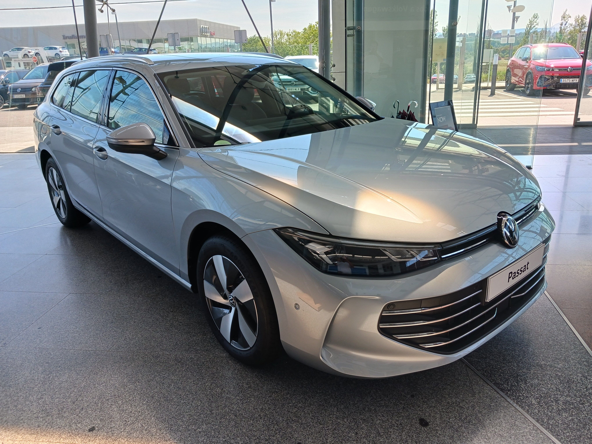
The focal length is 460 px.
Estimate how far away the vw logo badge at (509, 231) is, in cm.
200.3
